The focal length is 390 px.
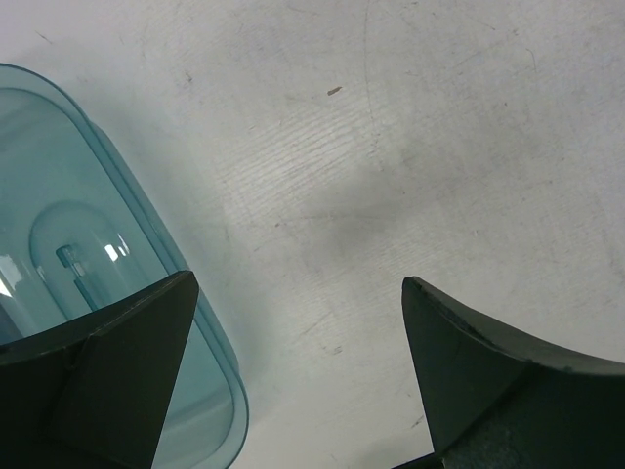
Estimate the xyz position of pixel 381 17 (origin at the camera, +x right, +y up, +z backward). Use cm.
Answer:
(5.6, 17.6, -30.2)

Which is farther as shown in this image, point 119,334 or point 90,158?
point 90,158

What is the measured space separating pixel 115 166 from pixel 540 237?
0.342 metres

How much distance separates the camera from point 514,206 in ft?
1.051

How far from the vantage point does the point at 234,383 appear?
29.8 centimetres

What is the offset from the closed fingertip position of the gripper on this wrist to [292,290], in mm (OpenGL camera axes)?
(-12, -30, -204)

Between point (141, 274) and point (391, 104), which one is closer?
point (391, 104)

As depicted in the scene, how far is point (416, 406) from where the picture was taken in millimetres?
365

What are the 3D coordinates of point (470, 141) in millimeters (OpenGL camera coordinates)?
(131, 80, -313)

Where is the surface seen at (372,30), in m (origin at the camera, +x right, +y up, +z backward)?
(0.050, 0.166, -0.304)

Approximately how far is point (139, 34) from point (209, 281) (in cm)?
22.3

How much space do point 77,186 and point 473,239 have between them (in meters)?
0.360

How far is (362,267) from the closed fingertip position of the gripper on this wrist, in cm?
20.1

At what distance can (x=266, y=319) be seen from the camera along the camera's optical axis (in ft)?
1.187

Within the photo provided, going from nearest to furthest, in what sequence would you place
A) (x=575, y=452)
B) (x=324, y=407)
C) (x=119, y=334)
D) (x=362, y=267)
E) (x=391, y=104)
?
(x=575, y=452) < (x=119, y=334) < (x=391, y=104) < (x=362, y=267) < (x=324, y=407)

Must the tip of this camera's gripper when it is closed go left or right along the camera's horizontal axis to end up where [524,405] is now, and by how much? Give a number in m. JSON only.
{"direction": "right", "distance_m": 0.041}

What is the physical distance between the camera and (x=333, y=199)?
33.4cm

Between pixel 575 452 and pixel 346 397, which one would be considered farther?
pixel 346 397

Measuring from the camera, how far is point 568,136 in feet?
1.002

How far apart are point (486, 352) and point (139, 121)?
34.4cm

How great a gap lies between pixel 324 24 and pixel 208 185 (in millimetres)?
165

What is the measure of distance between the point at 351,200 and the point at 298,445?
0.251m

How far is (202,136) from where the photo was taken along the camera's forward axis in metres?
0.334

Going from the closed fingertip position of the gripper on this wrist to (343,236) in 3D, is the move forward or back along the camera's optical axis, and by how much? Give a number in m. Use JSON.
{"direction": "forward", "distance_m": 0.190}

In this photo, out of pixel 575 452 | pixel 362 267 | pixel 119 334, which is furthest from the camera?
pixel 362 267

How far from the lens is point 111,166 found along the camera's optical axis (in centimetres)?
27.2

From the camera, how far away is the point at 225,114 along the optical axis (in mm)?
329
